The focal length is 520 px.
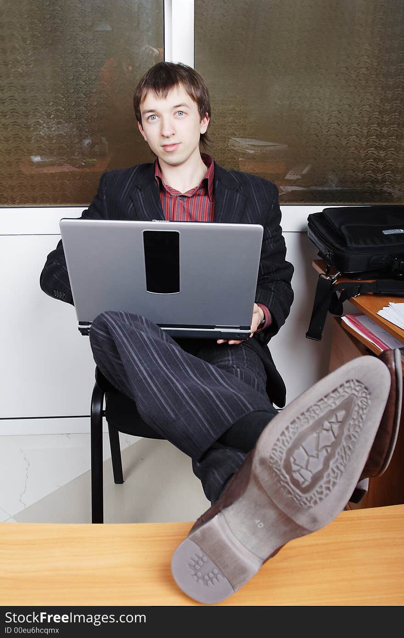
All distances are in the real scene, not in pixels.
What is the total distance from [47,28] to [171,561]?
5.14ft

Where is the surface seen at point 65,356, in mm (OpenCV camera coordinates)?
(-505, 140, 1931)

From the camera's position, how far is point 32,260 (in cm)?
181

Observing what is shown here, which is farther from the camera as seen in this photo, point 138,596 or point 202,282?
point 202,282

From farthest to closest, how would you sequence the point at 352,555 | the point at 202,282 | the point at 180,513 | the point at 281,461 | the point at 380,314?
the point at 180,513, the point at 380,314, the point at 202,282, the point at 352,555, the point at 281,461

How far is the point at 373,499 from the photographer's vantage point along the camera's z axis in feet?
4.69

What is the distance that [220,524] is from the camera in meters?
0.66

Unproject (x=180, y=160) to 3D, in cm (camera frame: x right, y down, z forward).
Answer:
(-6, -44, 143)

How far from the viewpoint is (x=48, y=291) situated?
4.62 ft

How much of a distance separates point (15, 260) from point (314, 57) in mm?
1198

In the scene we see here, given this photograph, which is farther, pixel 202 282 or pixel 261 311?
pixel 261 311

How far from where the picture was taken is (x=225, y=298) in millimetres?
1084

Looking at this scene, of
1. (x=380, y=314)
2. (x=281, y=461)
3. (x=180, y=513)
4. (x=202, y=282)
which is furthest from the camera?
(x=180, y=513)

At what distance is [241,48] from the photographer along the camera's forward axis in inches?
64.3

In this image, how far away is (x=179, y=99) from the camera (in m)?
1.38

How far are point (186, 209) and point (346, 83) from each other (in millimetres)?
712

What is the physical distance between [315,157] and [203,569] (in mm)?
1475

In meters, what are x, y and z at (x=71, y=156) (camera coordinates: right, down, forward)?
(-0.44, -0.54, 1.75)

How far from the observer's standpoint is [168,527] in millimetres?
805

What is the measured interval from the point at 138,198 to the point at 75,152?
0.42 meters

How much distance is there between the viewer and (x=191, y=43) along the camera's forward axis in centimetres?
163

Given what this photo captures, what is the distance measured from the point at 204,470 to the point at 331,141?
4.32 ft
